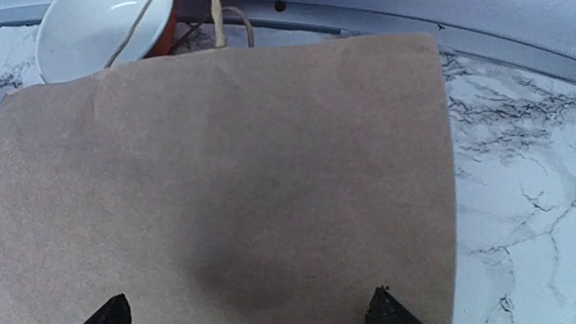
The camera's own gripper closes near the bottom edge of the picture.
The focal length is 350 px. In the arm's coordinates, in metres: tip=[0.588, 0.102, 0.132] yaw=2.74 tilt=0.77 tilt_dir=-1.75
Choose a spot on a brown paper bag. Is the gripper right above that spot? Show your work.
Brown paper bag: pixel (244, 190)
Where the gripper would land: (259, 306)
Gap right in the image ≈ -0.007 m
Gap up in the image ≈ 0.042 m
Image right, in the arm's axes = (cos(yaw), sin(yaw)) = (cos(2.74), sin(2.74)) = (-0.920, 0.391)
Image up, in the arm's axes = (-sin(yaw), cos(yaw)) = (-0.391, -0.920)
Move = gap right × image right + gap up × image up = -0.007 × (-0.920, 0.391) + 0.042 × (-0.391, -0.920) = (-0.010, -0.041) m
New position = tip + move = (0.588, 0.102) + (-0.010, -0.041) = (0.578, 0.061) m
Distance to move = √((-0.010)² + (-0.041)²) = 0.042 m
Lined up (within 0.02 m)? 0.042 ≥ 0.02, so no
